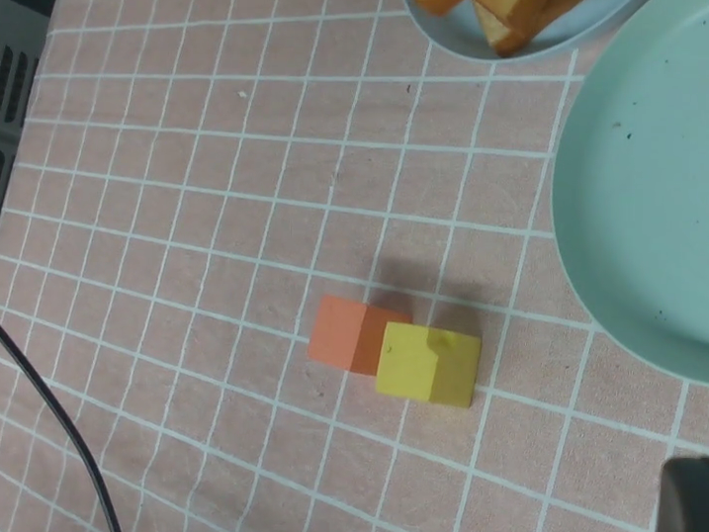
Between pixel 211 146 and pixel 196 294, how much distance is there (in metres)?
0.107

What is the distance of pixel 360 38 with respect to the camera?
0.557 m

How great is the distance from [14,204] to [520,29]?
55.2 cm

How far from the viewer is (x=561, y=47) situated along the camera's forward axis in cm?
42.7

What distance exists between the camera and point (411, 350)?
16.62 inches

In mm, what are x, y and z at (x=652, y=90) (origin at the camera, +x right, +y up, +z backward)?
(135, 80, -402)

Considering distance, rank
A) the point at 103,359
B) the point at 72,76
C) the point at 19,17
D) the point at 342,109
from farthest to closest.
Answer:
the point at 19,17
the point at 72,76
the point at 103,359
the point at 342,109

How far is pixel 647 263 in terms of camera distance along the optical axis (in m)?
0.384

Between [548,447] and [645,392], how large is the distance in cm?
5.3

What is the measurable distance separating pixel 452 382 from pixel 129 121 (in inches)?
16.25

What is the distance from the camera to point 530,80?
0.456 metres

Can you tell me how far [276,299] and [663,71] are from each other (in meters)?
0.264

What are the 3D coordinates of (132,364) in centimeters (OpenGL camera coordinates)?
(-15.4, -6.9, -64.1)

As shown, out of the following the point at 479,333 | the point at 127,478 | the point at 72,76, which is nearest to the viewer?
the point at 479,333

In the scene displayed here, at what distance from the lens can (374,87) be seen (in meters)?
0.538

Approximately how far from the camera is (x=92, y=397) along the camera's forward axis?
668 mm

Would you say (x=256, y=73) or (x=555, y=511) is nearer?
(x=555, y=511)

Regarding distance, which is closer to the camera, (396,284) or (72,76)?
(396,284)

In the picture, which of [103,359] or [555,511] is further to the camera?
[103,359]

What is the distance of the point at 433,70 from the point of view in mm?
505

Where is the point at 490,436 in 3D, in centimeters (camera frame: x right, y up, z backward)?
(6.5, -8.2, -42.2)

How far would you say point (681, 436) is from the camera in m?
0.357
